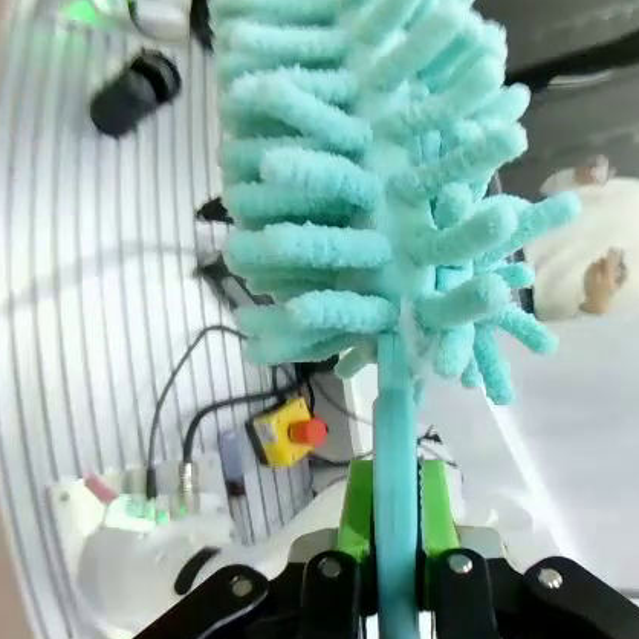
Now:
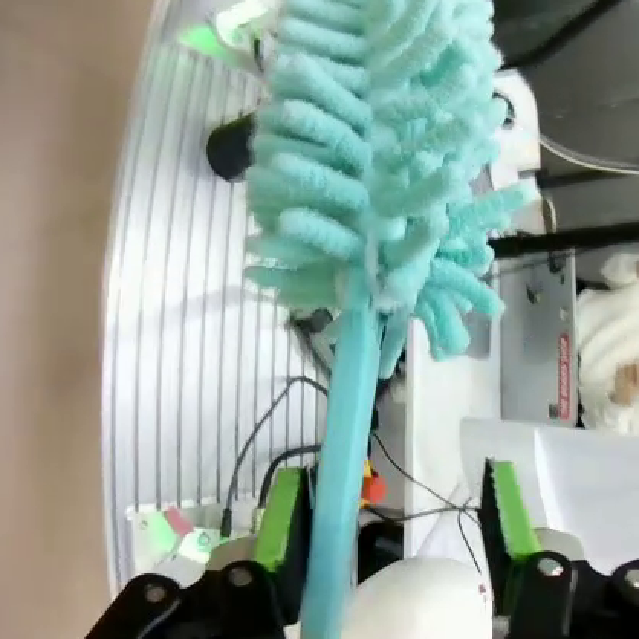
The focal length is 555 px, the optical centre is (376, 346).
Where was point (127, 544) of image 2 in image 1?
[51, 521]
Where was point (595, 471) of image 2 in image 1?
[539, 373]
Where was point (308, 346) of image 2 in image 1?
[221, 293]
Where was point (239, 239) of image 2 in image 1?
[131, 194]
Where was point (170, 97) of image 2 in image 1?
[46, 66]
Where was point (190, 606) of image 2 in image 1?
on the gripper
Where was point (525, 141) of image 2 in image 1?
hidden
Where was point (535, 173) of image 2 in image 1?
hidden
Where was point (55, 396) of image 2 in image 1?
out of view
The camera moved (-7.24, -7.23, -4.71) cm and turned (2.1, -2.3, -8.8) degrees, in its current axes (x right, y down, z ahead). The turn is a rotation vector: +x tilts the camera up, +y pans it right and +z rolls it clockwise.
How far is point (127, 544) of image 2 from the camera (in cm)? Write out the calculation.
Match in image 1: (51, 521)
Lens distortion: too large to triangulate
Estimated depth ≈ 55.6 cm
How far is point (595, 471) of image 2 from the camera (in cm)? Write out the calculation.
Match in image 1: (539, 373)
Lens distortion: too large to triangulate
Estimated depth ≈ 63.6 cm
